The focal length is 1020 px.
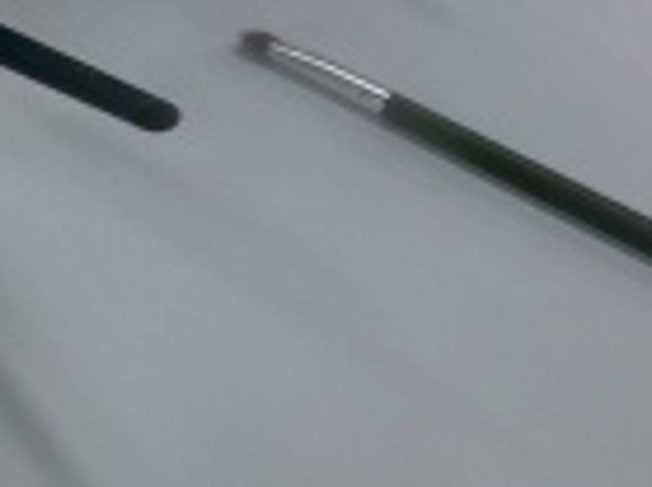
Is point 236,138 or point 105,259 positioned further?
point 236,138

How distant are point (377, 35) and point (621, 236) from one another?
3.88 inches

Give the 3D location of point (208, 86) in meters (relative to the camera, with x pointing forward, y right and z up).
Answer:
(0.276, -0.033, 0.043)

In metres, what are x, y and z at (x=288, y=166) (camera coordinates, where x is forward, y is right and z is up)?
(0.254, -0.010, 0.020)

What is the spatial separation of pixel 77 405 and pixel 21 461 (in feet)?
0.051

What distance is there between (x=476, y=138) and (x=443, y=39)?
5.4 centimetres

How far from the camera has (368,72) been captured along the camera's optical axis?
28.4 cm

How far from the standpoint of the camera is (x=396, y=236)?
0.239 m

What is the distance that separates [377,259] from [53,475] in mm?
85

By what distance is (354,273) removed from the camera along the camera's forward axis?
22.9cm

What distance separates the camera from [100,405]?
0.200m

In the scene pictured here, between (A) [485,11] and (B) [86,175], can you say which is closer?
(B) [86,175]

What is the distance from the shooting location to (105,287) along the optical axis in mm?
222

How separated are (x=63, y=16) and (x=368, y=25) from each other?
92 millimetres

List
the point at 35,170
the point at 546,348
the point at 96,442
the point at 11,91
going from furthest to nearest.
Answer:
the point at 11,91 → the point at 35,170 → the point at 546,348 → the point at 96,442

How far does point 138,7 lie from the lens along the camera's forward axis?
30.3 centimetres

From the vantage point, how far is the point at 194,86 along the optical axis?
0.906ft

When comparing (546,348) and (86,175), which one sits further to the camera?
(86,175)

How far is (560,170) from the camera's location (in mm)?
258

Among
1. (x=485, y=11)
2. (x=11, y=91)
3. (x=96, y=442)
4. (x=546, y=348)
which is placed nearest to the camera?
(x=96, y=442)

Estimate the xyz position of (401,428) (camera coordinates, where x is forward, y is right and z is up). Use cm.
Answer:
(20.1, 1.4, -3.5)

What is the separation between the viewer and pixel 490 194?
0.821 feet

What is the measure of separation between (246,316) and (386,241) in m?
0.039
